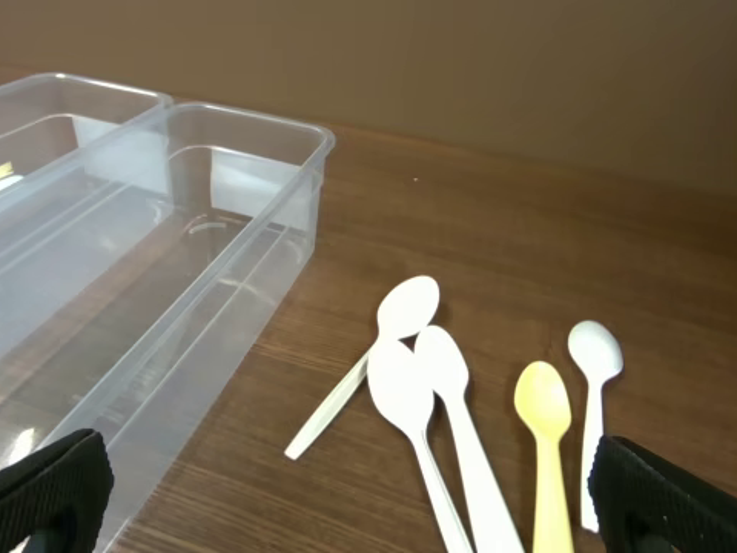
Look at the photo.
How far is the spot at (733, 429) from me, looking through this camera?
It's roughly 12.3 in from the lens.
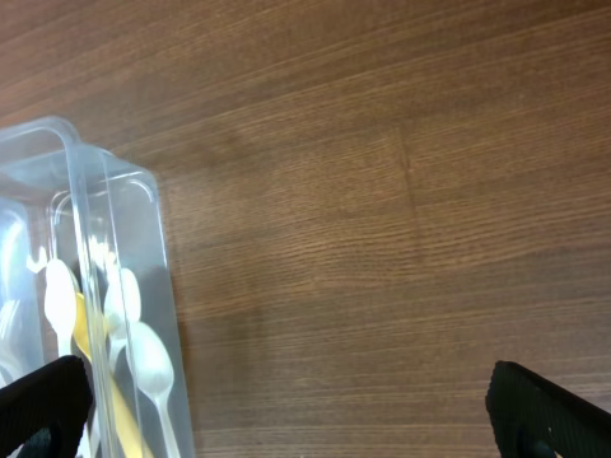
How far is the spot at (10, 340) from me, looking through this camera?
It's roughly 13.8 in from the lens.
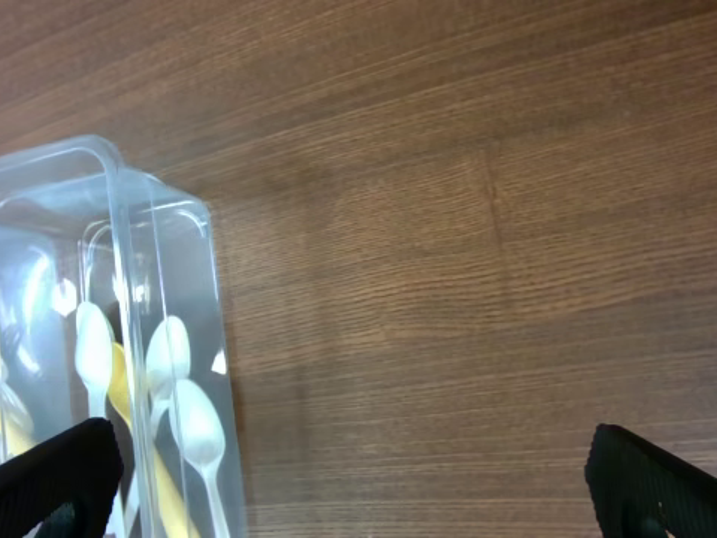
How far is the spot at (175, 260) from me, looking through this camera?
It's roughly 13.1 in from the lens.
